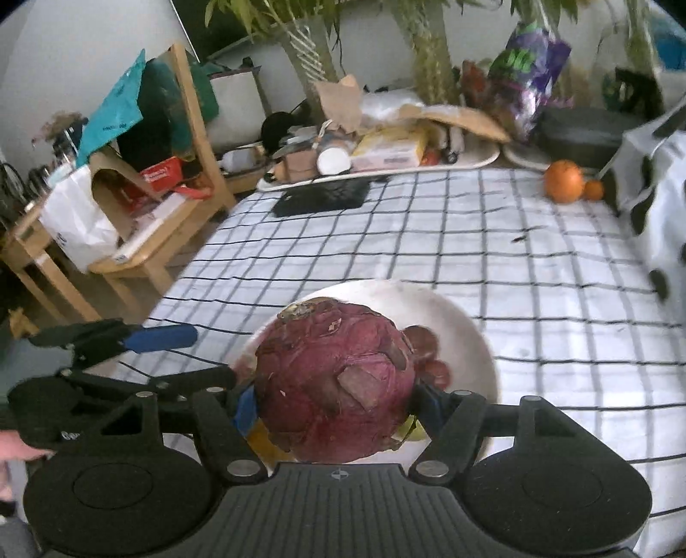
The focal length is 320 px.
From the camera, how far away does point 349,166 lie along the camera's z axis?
1.596 feet

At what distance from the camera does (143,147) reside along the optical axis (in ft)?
2.755

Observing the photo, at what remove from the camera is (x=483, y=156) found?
0.416m

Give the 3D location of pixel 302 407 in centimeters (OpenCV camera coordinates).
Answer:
(-1.2, 3.6, 10.2)

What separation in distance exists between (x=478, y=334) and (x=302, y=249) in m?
0.255

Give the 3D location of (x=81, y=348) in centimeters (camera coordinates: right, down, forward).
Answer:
(-17.4, 3.3, 16.4)

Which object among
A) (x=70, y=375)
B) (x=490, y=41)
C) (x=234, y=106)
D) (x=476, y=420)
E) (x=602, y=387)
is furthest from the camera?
(x=234, y=106)

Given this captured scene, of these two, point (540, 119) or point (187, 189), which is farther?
point (187, 189)

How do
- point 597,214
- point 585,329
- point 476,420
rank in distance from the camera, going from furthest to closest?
point 597,214 → point 585,329 → point 476,420

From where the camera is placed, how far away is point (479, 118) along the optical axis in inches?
15.89

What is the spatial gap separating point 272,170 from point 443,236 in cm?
41.2

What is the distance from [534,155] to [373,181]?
0.255 metres

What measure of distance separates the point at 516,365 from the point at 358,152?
0.416m

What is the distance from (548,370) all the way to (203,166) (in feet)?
3.247

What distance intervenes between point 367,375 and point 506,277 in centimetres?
22.1

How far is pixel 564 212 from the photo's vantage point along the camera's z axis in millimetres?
296

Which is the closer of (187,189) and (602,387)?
(602,387)

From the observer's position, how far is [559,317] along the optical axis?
0.218 m

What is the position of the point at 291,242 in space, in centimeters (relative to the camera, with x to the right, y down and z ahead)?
(-6.3, -7.5, 41.8)

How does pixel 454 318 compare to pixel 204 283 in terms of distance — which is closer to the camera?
pixel 454 318

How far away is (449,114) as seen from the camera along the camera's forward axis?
39.4cm

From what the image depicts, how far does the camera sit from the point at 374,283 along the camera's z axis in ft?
0.880

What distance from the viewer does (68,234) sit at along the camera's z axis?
0.654 metres
